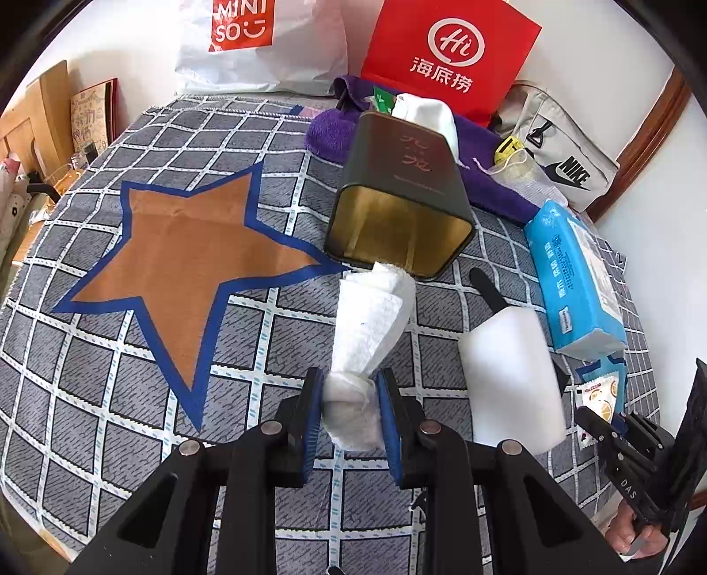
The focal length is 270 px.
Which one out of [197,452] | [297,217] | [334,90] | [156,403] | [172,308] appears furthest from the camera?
[334,90]

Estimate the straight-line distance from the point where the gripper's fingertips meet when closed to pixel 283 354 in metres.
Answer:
0.035

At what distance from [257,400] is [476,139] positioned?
1.489 ft

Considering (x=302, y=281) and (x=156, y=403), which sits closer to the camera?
(x=156, y=403)

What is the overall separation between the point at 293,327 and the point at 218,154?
0.601 feet

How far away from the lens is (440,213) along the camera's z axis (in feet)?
0.430

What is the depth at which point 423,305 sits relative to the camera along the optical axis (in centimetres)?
17.3

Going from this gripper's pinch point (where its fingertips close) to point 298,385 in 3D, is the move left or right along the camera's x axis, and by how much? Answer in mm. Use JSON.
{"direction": "left", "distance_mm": 25}

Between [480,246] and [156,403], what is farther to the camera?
[480,246]

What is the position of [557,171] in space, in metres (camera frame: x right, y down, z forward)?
(0.391, -0.255, 0.351)

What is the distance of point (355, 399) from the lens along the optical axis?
0.106 m

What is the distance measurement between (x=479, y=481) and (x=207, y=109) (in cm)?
39.3

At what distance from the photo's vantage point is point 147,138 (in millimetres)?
186

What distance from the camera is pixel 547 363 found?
117 mm

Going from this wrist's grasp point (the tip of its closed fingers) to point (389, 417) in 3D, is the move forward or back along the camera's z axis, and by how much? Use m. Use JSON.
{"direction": "back", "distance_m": 0.042}

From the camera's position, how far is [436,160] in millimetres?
156

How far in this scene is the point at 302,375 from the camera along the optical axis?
0.435ft

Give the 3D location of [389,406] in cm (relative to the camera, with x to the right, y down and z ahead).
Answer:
(1.4, 3.5, 9.3)

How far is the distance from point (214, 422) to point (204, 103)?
1.180 feet

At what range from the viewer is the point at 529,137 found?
0.329 metres

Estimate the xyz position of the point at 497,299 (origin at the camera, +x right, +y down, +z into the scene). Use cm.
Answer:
(11.9, -0.6, 19.6)

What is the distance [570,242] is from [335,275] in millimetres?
224

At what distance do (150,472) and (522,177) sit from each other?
476 mm

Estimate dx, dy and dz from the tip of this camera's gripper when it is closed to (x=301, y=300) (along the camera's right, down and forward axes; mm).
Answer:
(-27, -39, 23)

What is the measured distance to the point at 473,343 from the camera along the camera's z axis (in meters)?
0.150

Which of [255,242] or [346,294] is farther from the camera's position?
[255,242]

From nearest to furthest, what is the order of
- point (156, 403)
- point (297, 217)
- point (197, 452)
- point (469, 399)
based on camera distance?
point (197, 452), point (156, 403), point (469, 399), point (297, 217)
